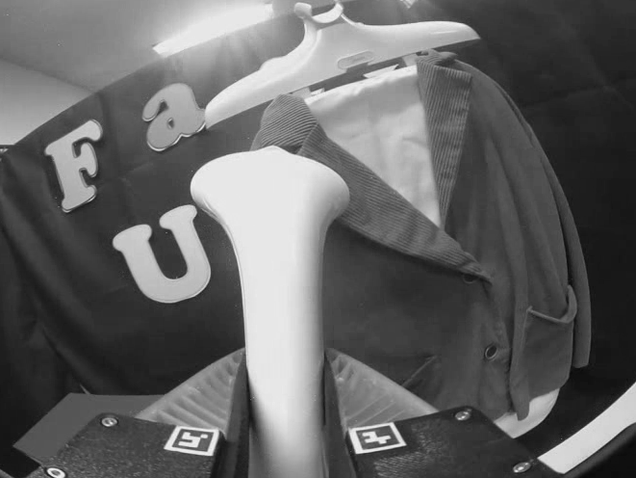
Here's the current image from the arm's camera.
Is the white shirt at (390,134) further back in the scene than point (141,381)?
Nope.
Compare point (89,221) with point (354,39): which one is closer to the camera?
Point (354,39).
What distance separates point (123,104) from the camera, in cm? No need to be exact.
~80 centimetres.
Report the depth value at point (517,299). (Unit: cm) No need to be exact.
~30 centimetres.
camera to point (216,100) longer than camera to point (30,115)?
Nope.
